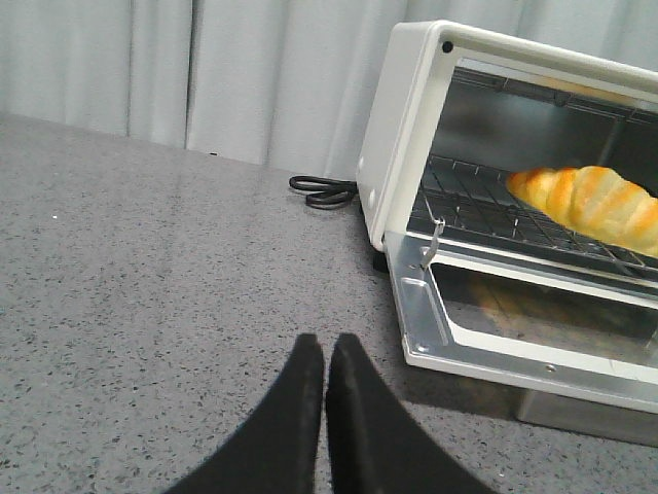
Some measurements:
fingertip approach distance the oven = 29.4 cm
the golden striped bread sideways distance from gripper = Right by 20.1 cm
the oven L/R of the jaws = Right
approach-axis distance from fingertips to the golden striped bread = 27.1 cm
